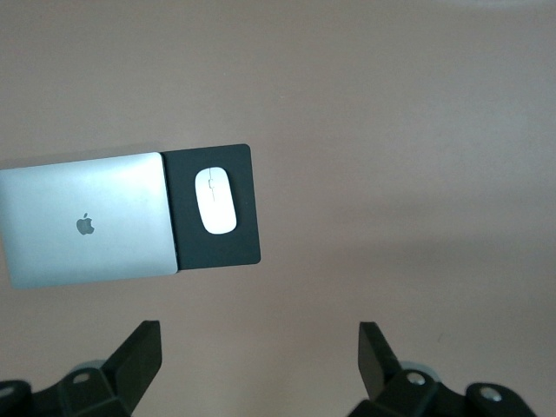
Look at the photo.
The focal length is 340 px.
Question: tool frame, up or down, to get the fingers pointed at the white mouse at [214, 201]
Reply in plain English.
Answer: It's up.

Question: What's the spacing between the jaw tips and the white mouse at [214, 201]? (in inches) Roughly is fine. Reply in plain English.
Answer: My estimate: 17 in.

